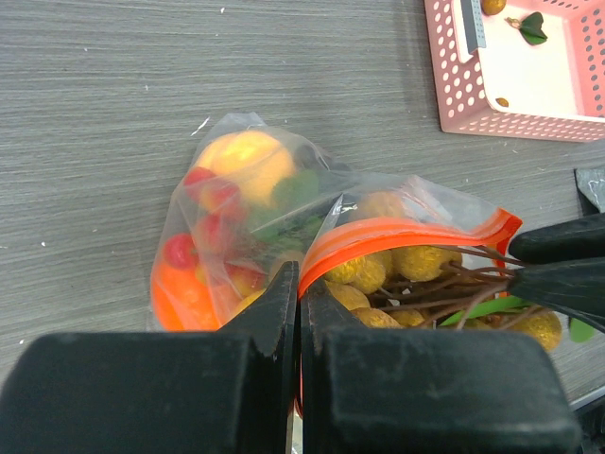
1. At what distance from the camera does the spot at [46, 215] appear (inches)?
Roughly 11.2 in from the viewpoint.
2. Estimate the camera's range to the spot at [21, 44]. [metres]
Roughly 0.295 m.
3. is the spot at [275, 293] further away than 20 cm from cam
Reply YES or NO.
NO.
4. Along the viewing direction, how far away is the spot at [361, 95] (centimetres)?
Its depth is about 40.3 cm.
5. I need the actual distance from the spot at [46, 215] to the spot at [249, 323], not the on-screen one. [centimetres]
That's roughly 27.4 cm.
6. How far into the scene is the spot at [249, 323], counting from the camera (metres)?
Depth: 0.087 m.
